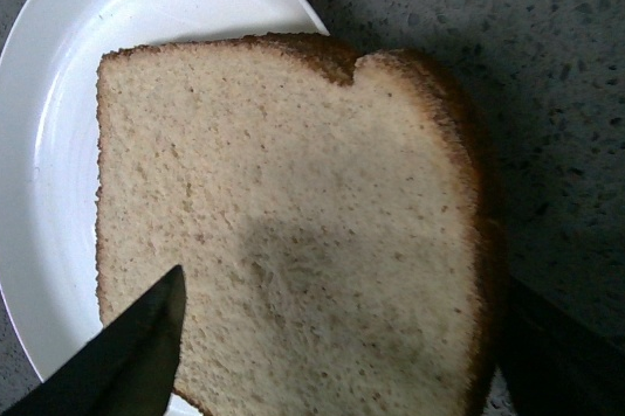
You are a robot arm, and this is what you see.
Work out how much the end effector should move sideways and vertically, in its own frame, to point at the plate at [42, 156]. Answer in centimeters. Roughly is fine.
left by 12 centimeters, then down by 3 centimeters
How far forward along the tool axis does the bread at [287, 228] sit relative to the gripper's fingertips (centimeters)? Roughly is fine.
1 centimeter
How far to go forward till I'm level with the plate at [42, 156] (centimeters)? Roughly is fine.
11 centimeters
